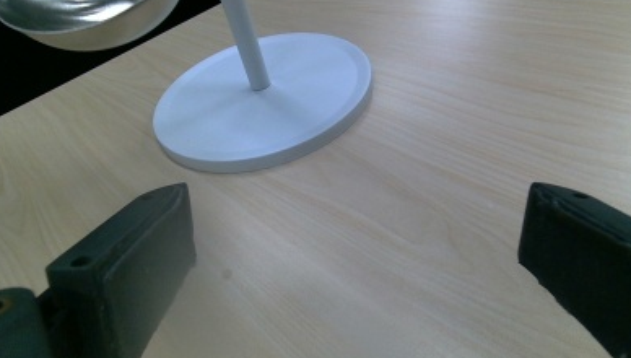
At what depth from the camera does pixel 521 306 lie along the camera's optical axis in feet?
0.54

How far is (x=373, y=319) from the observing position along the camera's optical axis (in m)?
0.17

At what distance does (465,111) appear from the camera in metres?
0.27

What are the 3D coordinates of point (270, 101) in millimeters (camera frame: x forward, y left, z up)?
(311, 39, 68)

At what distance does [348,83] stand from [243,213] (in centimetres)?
14.7

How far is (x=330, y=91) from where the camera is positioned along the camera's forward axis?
0.30 meters

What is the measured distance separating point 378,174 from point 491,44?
0.20 meters

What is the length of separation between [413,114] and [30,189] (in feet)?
1.09

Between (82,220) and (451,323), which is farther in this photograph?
(82,220)

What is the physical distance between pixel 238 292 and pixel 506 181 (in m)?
0.17

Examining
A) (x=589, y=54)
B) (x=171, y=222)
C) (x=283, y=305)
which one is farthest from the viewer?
(x=589, y=54)

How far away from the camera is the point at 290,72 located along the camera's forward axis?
33.8 cm

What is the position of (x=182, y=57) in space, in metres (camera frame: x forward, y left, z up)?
(0.439, 0.164, 0.151)

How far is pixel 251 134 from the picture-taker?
11.11 inches

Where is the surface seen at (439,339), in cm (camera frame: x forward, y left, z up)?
(16.2, -5.8, -7.4)

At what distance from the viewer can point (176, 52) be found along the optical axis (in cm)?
45.3

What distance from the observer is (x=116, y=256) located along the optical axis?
62 millimetres

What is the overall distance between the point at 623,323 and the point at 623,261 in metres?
0.01

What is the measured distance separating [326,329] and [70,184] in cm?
25.6

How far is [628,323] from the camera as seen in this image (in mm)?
66

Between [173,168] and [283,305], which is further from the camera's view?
[173,168]

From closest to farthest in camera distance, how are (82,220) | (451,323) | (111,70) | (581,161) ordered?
(451,323) < (581,161) < (82,220) < (111,70)

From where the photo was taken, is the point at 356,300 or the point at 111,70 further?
the point at 111,70
